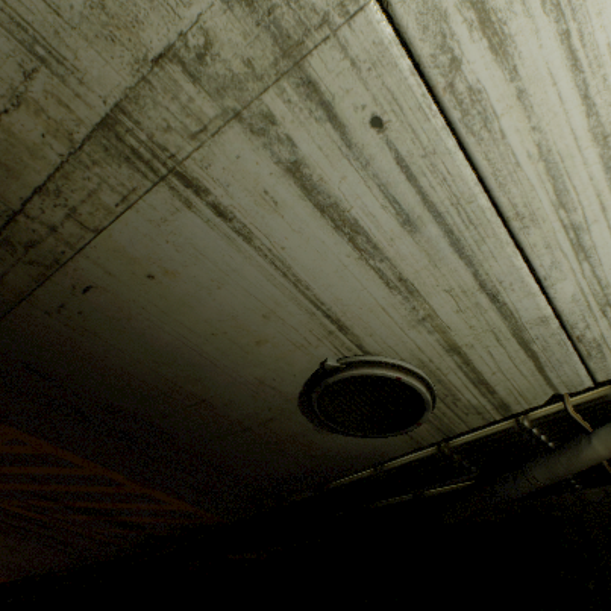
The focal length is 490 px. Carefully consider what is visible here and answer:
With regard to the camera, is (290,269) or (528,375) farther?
(528,375)

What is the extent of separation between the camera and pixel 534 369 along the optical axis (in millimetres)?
2692

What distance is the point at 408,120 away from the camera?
6.03 feet

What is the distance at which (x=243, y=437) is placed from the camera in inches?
145

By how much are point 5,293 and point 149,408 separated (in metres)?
1.18

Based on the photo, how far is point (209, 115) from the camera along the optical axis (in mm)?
1943

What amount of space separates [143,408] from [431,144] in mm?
2685

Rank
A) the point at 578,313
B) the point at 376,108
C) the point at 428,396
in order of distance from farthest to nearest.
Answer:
the point at 428,396 > the point at 578,313 > the point at 376,108

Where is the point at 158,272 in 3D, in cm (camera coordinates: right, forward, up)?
(-72, 254, 14)

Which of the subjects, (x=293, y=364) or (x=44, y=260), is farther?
(x=293, y=364)

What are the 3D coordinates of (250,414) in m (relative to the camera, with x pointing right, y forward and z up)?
(-0.38, 3.42, -0.79)

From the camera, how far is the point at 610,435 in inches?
106

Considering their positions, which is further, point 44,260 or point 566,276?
point 44,260

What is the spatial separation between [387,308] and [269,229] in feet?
2.37

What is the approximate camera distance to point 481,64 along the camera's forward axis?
5.50 feet

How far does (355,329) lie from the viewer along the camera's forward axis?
265 centimetres

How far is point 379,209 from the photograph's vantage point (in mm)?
2110

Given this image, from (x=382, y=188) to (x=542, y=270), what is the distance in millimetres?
851

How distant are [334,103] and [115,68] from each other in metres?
0.76

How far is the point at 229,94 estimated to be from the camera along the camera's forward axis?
6.16 ft

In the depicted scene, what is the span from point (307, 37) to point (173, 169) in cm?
75

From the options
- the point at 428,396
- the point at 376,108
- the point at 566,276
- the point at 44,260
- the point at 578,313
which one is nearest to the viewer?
the point at 376,108

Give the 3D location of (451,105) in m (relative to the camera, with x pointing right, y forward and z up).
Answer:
(0.52, 1.78, 0.68)
